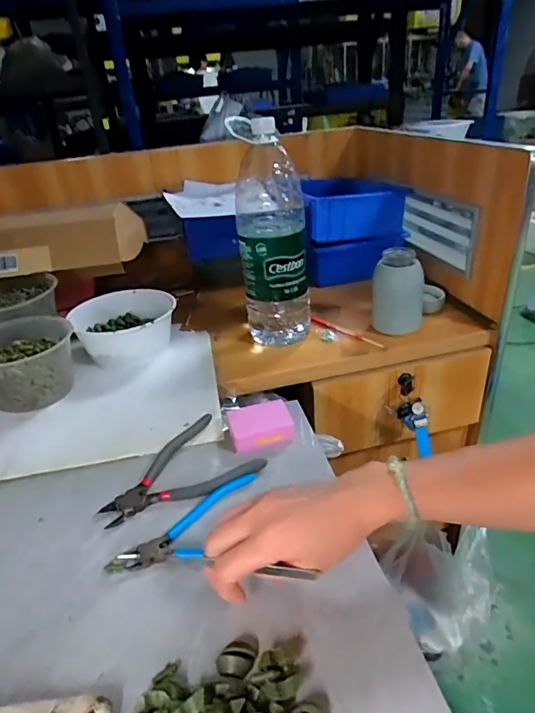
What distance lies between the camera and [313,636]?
35.9 centimetres

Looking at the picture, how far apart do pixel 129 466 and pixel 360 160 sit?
1.052 meters

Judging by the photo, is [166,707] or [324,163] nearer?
[166,707]

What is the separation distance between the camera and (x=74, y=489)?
1.719ft

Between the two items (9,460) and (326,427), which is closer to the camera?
(9,460)

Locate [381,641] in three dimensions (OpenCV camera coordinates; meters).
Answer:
(0.086, 0.215, 0.349)

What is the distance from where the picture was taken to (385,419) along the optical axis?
74.7 centimetres

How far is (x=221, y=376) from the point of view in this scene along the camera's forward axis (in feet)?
2.219

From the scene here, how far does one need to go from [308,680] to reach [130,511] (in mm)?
235

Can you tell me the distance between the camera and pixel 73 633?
1.242 ft

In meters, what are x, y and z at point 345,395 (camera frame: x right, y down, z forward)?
(0.120, 0.059, 0.712)

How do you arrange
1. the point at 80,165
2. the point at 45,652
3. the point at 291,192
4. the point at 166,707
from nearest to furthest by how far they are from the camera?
the point at 166,707 < the point at 45,652 < the point at 291,192 < the point at 80,165

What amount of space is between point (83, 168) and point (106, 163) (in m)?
0.054

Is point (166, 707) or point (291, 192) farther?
point (291, 192)

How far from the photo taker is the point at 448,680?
0.961 metres

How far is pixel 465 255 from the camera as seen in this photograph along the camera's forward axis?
788 millimetres

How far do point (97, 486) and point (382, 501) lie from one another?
0.331 metres

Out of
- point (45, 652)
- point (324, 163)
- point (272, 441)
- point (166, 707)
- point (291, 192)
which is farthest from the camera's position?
point (324, 163)

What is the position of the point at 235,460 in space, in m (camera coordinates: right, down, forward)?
(-0.036, 0.119, 0.528)

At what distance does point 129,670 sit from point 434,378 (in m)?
0.568

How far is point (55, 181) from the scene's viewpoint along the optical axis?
41.00 inches

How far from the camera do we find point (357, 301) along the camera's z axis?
880 millimetres

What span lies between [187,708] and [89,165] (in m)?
1.051
